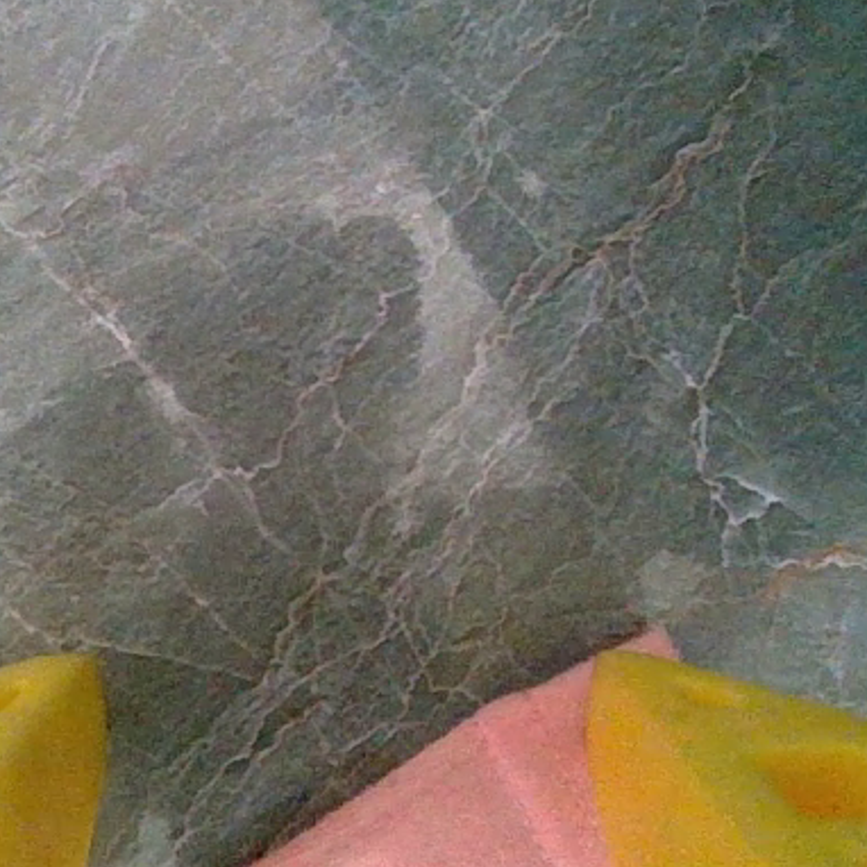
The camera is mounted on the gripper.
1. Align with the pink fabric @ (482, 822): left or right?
right
